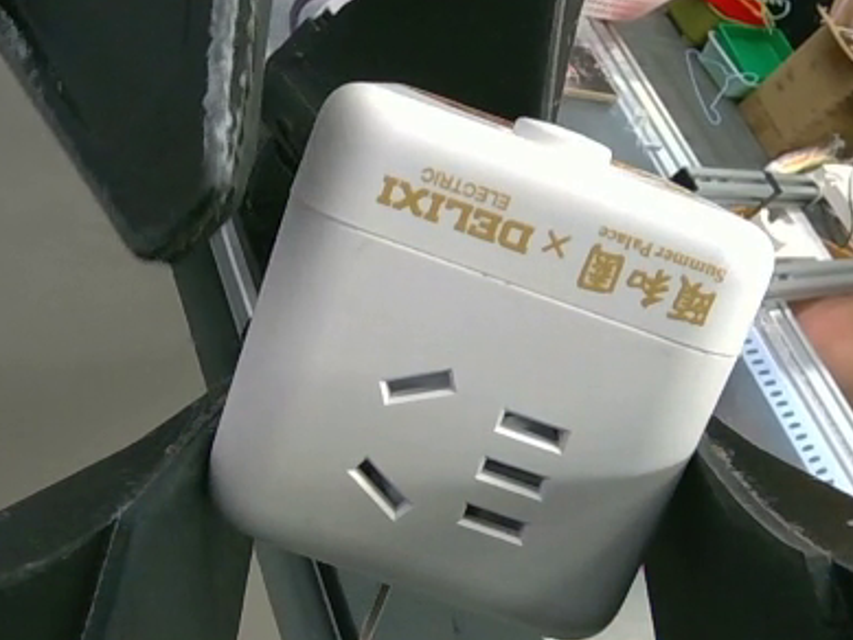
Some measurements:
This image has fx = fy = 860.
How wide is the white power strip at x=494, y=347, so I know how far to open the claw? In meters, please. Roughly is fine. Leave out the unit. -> 0.05
